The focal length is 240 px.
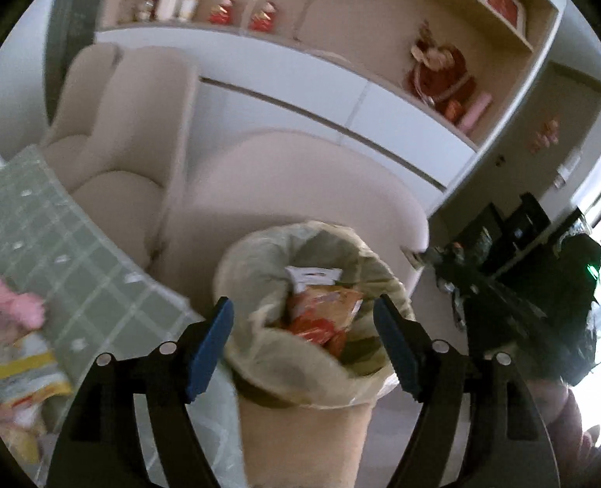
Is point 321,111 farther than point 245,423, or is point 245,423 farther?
point 321,111

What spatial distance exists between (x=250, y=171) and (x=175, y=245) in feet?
0.460

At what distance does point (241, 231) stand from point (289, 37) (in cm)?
85.4

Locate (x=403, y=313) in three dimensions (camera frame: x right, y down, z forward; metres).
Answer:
(0.132, 0.090, 0.279)

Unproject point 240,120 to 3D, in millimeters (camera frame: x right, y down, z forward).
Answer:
(-206, -421, 725)

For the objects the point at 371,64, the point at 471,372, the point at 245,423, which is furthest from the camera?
the point at 371,64

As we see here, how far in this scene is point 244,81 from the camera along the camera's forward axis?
2.026 feet

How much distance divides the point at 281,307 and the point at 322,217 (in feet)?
0.491

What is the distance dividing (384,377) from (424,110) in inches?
27.74

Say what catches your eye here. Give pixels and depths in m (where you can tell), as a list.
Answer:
- beige trash bin (304, 432): 0.333 m
- green checked cloth (71, 246)

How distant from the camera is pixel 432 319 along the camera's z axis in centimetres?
140.3

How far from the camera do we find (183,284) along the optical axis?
30.6 centimetres

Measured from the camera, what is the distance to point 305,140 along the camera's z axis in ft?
0.919

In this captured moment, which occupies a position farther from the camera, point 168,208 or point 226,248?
point 168,208

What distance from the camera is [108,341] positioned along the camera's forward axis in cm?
15.8

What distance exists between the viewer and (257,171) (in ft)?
0.897

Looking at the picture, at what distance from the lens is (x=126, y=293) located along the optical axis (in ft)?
0.637

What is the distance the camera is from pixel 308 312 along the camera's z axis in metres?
0.224
